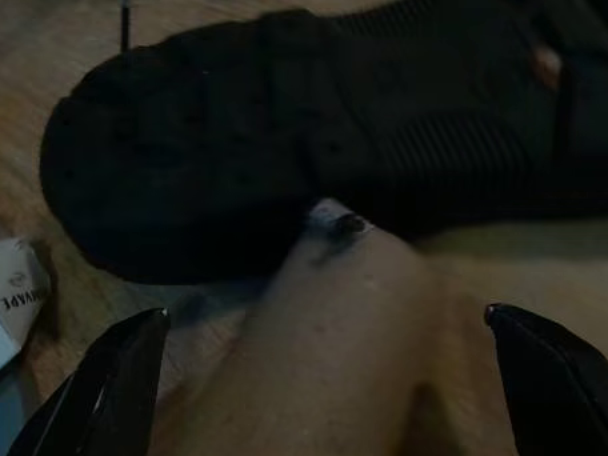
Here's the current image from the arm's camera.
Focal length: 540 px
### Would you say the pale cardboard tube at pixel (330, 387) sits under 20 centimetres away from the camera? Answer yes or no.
Yes

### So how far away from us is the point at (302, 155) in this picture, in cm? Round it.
13

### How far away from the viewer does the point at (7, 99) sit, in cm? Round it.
22

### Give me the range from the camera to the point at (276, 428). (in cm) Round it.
9

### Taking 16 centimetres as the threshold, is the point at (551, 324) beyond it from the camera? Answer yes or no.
No

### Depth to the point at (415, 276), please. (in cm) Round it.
11

